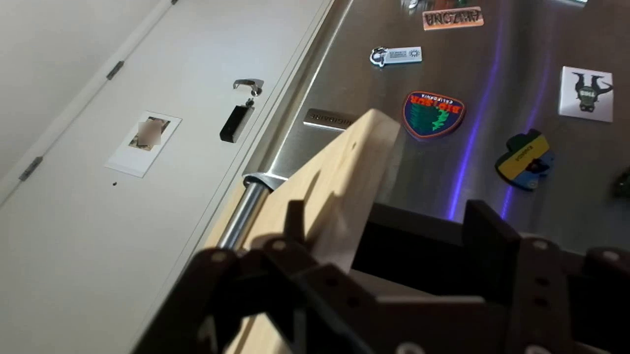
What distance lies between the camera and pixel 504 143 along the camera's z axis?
1.405 ft

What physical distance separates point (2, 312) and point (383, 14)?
1.643 metres

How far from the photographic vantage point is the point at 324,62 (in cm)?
55.8

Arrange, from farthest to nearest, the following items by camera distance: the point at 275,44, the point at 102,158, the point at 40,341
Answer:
1. the point at 275,44
2. the point at 102,158
3. the point at 40,341

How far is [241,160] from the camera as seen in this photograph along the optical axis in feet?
4.976

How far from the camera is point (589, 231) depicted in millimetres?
363

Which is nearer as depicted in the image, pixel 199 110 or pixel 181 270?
pixel 181 270

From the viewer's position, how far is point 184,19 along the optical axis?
2197mm

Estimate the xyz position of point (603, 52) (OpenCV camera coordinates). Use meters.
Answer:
(0.372, -0.163, 0.471)

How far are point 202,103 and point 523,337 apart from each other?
1.825m

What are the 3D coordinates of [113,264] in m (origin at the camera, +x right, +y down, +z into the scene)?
(-0.763, 0.324, 1.352)

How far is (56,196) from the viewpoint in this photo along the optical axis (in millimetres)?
1591

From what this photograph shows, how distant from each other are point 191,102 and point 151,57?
0.522 metres

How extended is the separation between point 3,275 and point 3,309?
0.503 ft

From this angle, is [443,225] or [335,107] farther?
[335,107]

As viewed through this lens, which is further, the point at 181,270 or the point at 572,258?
the point at 181,270

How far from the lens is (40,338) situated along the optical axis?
1.244 m

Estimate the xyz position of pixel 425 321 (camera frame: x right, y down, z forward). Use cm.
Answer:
(2.6, 3.5, 8.8)

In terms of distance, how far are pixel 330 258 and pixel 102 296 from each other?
1.426 m

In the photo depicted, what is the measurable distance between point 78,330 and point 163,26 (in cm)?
174.7

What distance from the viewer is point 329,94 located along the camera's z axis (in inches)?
20.31

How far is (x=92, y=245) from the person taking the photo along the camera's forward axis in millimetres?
1411

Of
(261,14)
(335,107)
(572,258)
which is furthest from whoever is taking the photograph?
(261,14)
